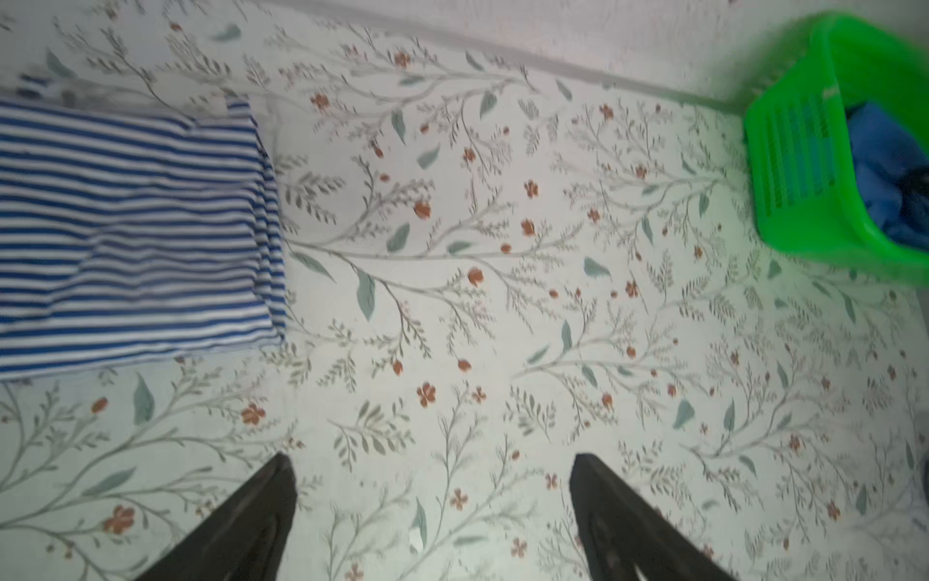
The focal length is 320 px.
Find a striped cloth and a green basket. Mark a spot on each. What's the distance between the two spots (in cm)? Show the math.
Striped cloth: at (143, 263), depth ≈ 21.7 cm
Green basket: at (798, 206), depth ≈ 34.7 cm
Gap across the image ≈ 58.6 cm
Depth gap = 34.7 − 21.7 = 13.0 cm
Straight-line distance = √(gap across the image² + depth gap²) = √(58.6² + 13.0²) = 60.0 cm
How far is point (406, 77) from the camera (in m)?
0.32
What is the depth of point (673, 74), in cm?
42.0
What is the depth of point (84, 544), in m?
0.20
